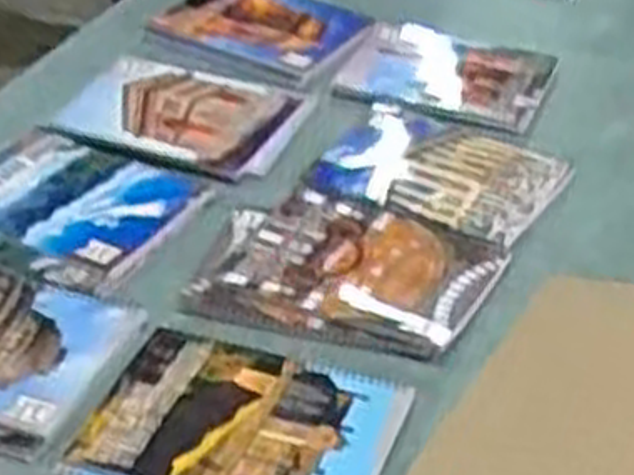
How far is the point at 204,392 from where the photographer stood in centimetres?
91.7

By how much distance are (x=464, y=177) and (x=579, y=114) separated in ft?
0.69

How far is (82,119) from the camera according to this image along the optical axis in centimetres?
126.8

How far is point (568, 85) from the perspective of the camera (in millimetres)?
1383

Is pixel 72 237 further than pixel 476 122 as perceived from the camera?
No

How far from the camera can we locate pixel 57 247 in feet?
3.57

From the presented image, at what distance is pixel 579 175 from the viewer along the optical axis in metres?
1.20

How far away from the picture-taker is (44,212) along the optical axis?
1.14m

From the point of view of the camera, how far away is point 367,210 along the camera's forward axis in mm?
1122

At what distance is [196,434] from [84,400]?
89 millimetres

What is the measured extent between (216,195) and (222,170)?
40 mm

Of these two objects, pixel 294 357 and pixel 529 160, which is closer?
pixel 294 357

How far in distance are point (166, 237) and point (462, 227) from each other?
0.26 metres

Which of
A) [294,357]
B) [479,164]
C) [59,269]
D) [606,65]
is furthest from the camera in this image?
[606,65]

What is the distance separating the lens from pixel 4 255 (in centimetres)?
107.4

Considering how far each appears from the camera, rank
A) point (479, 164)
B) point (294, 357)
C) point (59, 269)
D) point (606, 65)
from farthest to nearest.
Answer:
1. point (606, 65)
2. point (479, 164)
3. point (59, 269)
4. point (294, 357)

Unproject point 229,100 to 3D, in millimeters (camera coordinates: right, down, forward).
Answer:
(-87, -137, 1302)

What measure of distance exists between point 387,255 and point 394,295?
0.192 feet

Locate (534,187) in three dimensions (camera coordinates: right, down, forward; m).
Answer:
(0.202, -0.047, 1.173)

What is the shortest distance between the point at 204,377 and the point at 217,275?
5.37 inches

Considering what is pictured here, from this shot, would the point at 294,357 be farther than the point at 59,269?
No

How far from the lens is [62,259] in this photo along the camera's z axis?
3.503 feet

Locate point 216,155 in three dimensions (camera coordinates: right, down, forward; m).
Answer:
(-0.094, -0.076, 1.209)
